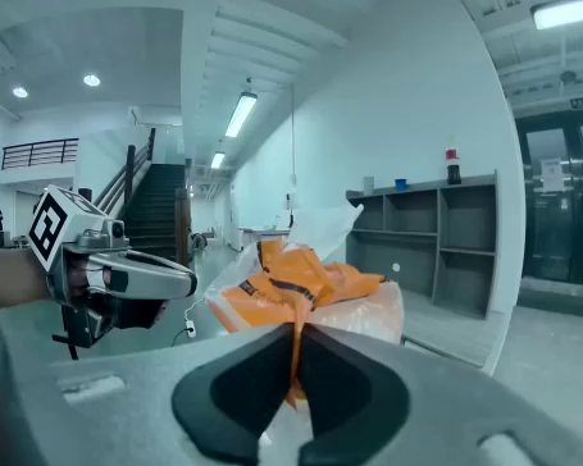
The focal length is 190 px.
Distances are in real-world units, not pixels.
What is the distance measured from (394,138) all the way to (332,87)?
0.923 metres

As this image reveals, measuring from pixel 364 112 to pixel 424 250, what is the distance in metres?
1.045

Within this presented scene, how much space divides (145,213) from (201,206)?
1.592 meters

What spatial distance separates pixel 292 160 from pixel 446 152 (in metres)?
1.745

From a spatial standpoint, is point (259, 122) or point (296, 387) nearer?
point (296, 387)

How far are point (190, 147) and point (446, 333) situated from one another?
4.649 meters

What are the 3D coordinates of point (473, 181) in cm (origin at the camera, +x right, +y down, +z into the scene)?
(82.6, -23.1, 65.6)

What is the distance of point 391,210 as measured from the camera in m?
1.025

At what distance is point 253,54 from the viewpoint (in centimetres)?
161.5

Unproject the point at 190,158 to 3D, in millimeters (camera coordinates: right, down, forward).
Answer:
(-2419, -1763, 4130)

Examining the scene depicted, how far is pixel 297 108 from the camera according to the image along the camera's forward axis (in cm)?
204.2

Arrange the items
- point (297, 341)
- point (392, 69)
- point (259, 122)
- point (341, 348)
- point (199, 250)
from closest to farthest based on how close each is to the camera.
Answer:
point (341, 348)
point (297, 341)
point (392, 69)
point (259, 122)
point (199, 250)

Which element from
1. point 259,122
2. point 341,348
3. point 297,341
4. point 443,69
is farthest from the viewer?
point 259,122

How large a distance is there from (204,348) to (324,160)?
70.13 inches

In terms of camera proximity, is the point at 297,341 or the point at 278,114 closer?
the point at 297,341

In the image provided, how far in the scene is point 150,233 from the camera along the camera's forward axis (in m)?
3.366

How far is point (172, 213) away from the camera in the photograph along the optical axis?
3784 millimetres

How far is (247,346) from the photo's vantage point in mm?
79

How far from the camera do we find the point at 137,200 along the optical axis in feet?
12.024

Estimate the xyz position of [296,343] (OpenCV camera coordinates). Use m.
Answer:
(0.003, 0.063, 0.101)

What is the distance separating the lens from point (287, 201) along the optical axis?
1954mm

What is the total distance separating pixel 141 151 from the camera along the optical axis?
4.344 m

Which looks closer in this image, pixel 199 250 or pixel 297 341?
pixel 297 341
